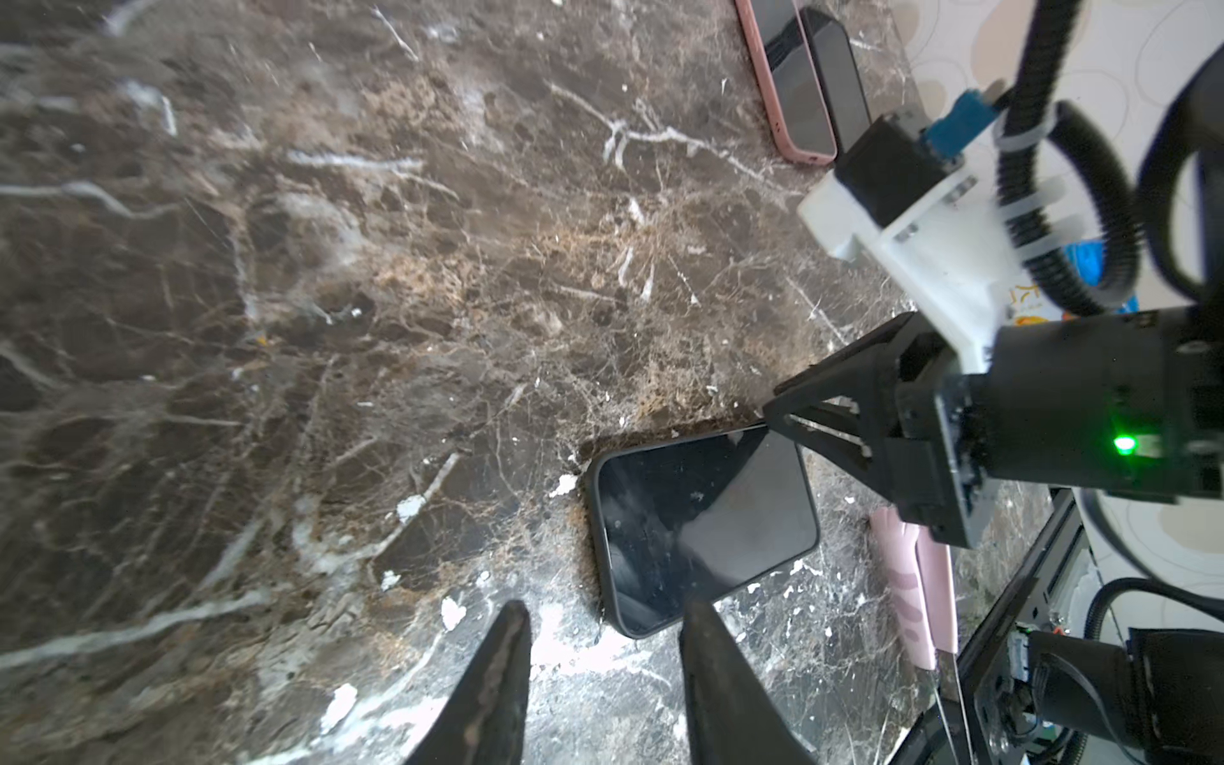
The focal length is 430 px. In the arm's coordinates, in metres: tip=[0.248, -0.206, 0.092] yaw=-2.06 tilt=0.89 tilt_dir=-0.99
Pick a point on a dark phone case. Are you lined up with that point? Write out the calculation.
Dark phone case: at (597, 466)
Going straight down, the gripper lands at: (488, 581)
Offset right in the picture ~ 0.044 m
Offset up in the picture ~ 0.043 m
Picture right, in the arm's axes = (cos(yaw), sin(yaw)) = (cos(-2.06), sin(-2.06)) = (-0.470, -0.883)
Picture up, in the arm's axes = (-sin(yaw), cos(yaw)) = (0.883, -0.470)
Move = offset right * picture right + offset up * picture up = 0.044 * (-0.470, -0.883) + 0.043 * (0.883, -0.470) = (0.017, -0.059) m
New position = tip + move = (0.248, -0.206) + (0.017, -0.059) = (0.265, -0.265) m
Distance to move = sqrt(0.017**2 + (-0.059)**2) = 0.061 m
Lined up (within 0.02 m)? 0.061 >= 0.02, so no
